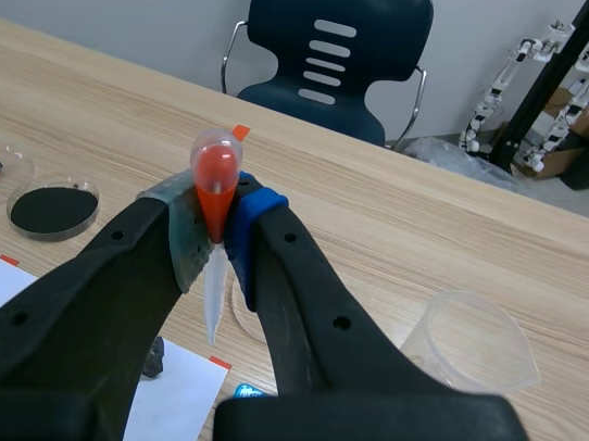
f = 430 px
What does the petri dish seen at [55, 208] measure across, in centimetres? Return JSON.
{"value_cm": 9.0}
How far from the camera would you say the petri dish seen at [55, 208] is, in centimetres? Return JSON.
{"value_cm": 43.4}
